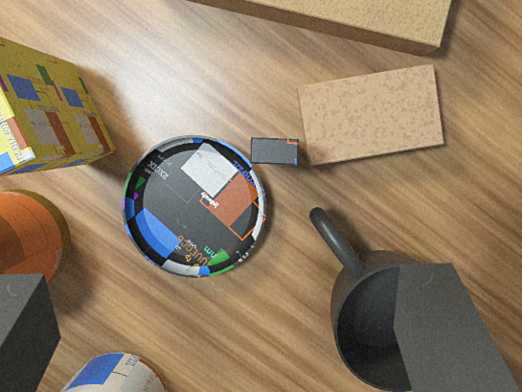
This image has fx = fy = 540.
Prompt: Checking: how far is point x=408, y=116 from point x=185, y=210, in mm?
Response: approximately 150 mm

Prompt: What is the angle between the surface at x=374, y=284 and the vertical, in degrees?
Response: approximately 90 deg

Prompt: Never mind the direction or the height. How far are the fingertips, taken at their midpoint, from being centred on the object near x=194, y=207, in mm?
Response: approximately 41 mm

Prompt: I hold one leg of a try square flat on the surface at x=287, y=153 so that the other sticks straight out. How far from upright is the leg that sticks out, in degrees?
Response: approximately 0 deg

